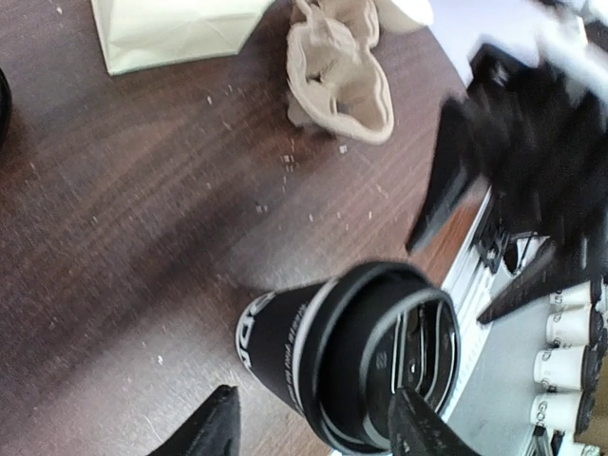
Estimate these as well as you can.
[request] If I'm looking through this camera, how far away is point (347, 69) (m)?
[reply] 0.266
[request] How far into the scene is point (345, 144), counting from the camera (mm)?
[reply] 281
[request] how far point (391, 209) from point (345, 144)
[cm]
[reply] 7.7
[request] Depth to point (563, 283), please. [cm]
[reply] 10.1
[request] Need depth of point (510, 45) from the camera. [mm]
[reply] 419
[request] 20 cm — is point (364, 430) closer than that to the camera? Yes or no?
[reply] yes
